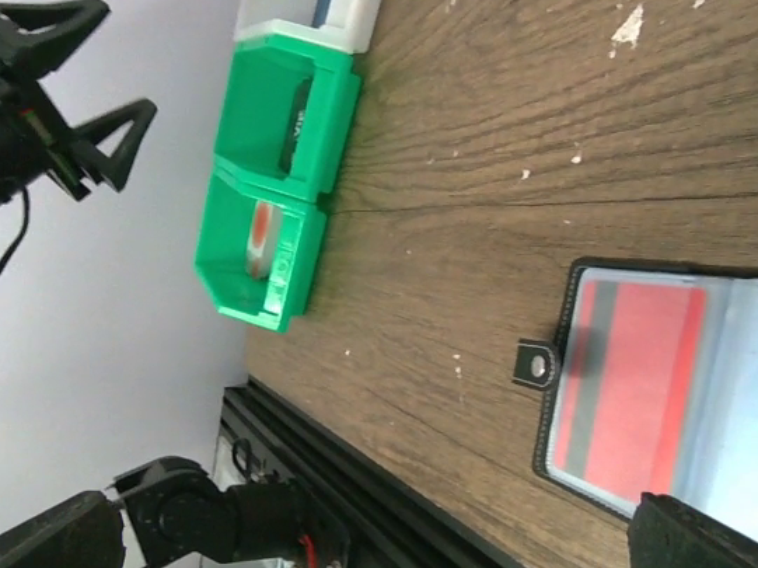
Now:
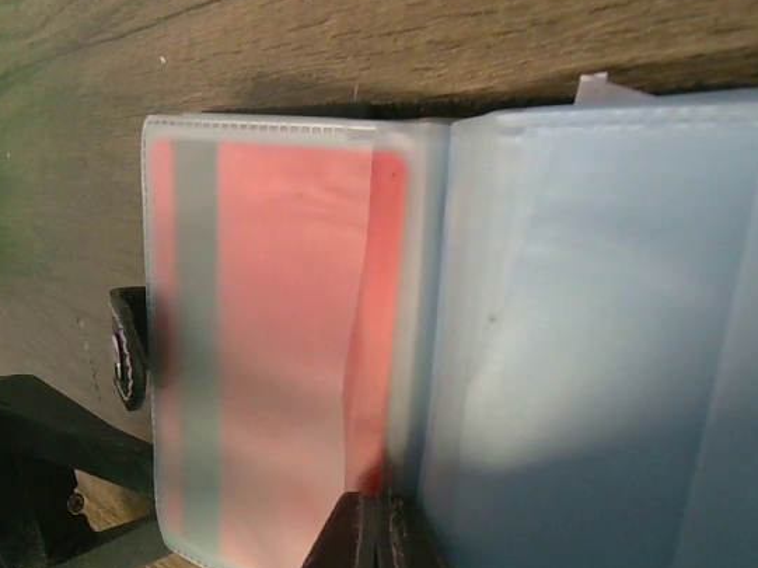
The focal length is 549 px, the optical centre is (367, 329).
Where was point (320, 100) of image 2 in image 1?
[678, 258]
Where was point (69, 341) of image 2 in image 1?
[440, 366]
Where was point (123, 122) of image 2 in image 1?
[527, 248]
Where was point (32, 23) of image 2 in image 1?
[456, 185]
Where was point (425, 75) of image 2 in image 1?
[743, 256]
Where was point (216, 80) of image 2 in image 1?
[606, 238]
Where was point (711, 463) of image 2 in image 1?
out of view
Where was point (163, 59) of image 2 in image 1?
[567, 222]
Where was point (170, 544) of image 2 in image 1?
[549, 470]
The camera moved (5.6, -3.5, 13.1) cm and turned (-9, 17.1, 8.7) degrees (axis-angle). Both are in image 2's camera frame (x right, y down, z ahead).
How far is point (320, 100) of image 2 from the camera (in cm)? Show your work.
Match in image 1: (678, 258)
Lens distortion: small
With the camera's turn undone = (678, 258) rotated by (9, -17.1, -8.7) degrees = (477, 149)
Shift in x = 477 - 320 = 157 px
Pixels from centre = 477 - 367 = 110 px
Depth = (focal length * move right - pixels from centre * move ahead) / shift = (549 * 5.6 - 110 * 13.1) / 157 = (3074.4 - 1441) / 157 = 1633.4 / 157 = 10.4 cm
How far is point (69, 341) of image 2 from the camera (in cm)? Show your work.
Match in image 1: (440, 366)
Lens distortion: small
With the camera's turn undone = (440, 366) rotated by (9, -17.1, -8.7) degrees = (273, 280)
Shift in x = 273 - 69 = 204 px
Pixels from centre = 273 - 367 = -94 px
Depth = (focal length * move right - pixels from centre * move ahead) / shift = (549 * 5.6 - (-94) * 13.1) / 204 = (3074.4 - (-1231.4)) / 204 = 4305.8 / 204 = 21.1 cm
